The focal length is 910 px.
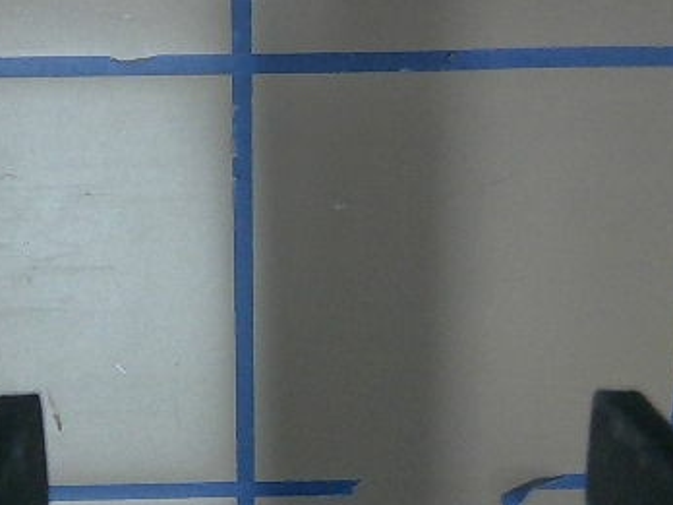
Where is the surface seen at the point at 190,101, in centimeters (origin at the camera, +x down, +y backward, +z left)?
(-7.1, -42.2, 6.9)

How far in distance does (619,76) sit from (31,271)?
30.1cm

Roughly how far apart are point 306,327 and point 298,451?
0.072m

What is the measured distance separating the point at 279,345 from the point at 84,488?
13.5 centimetres

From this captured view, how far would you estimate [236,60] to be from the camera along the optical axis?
41.8 cm

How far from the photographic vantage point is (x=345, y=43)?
0.420 metres

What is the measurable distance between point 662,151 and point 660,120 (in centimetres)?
1.6

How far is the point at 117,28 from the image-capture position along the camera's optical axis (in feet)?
1.333

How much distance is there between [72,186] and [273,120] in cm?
10.3

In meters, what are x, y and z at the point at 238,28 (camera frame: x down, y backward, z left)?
(-0.104, -0.412, 0.045)

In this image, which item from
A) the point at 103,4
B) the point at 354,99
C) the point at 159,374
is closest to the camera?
the point at 103,4

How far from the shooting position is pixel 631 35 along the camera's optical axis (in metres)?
0.432

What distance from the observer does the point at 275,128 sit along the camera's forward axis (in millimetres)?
431

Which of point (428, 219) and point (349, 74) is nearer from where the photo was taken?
point (349, 74)

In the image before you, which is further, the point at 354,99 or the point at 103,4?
the point at 354,99

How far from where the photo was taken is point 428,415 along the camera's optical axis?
0.492 m

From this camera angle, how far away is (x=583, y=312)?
1.574 feet

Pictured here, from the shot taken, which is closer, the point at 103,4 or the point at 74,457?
the point at 103,4

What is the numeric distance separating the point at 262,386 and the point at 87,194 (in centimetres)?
13.5

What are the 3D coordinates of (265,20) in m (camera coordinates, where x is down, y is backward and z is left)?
(-0.107, -0.412, 0.033)

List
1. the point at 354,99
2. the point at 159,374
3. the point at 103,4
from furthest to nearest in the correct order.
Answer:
the point at 159,374
the point at 354,99
the point at 103,4

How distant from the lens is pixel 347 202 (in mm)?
447

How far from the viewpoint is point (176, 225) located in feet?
1.452
